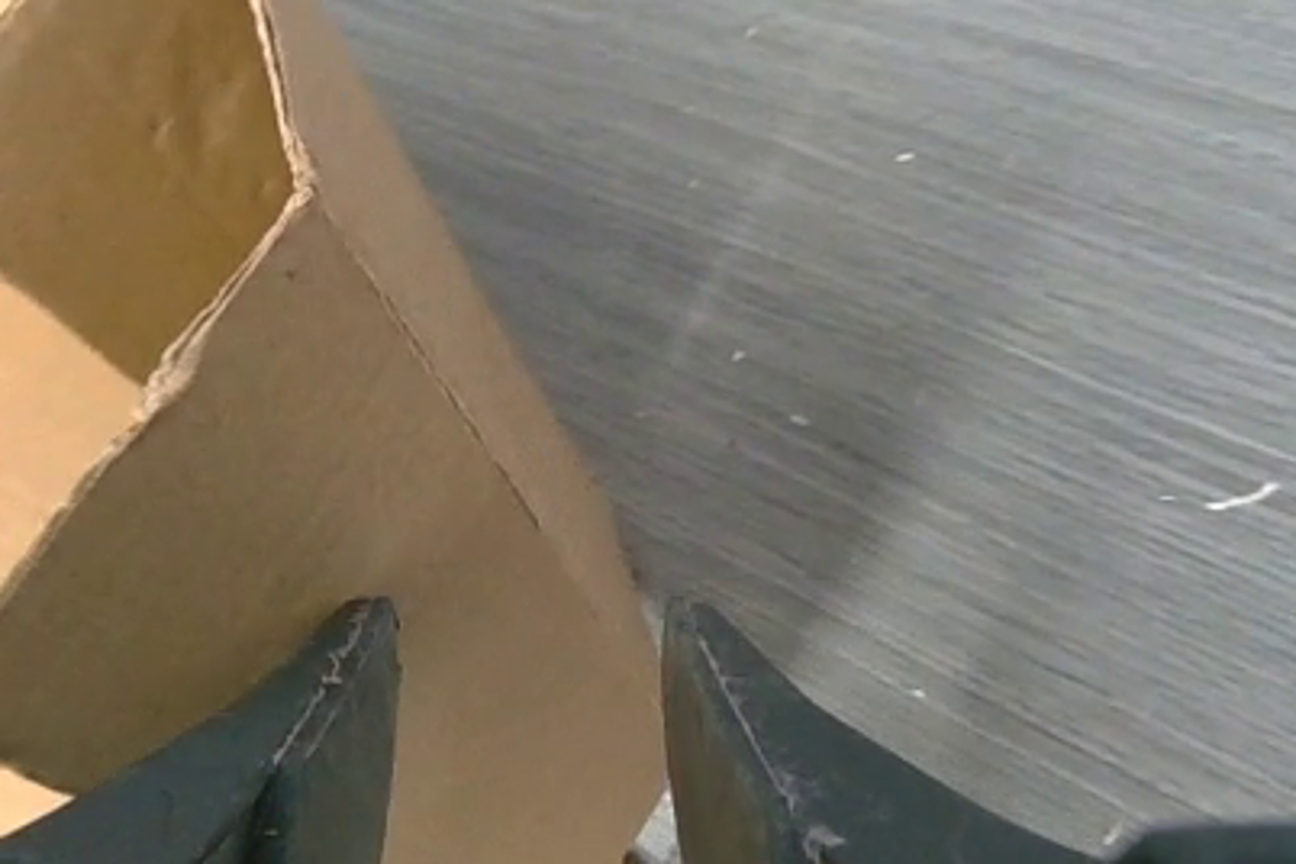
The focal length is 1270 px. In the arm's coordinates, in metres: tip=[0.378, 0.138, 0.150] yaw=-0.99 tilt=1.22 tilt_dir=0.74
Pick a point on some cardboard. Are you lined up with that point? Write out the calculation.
Cardboard: pixel (20, 153)
Where the gripper would land if lowered vertically: (779, 730)
Offset right in the image ≈ -0.045 m
Offset up in the image ≈ 0.050 m
Image right, in the arm's axes = (cos(yaw), sin(yaw)) = (cos(-0.99), sin(-0.99)) = (0.549, -0.836)
Image up, in the arm's axes = (-sin(yaw), cos(yaw)) = (0.836, 0.549)
Move = offset right × image right + offset up × image up = -0.045 × (0.549, -0.836) + 0.050 × (0.836, 0.549) = (0.017, 0.065) m
Goal = tip + move = (0.378, 0.138) + (0.017, 0.065) = (0.395, 0.203) m
Length of the move = √(0.017² + 0.065²) = 0.067 m
Lined up (within 0.02 m)? 0.067 ≥ 0.02, so no
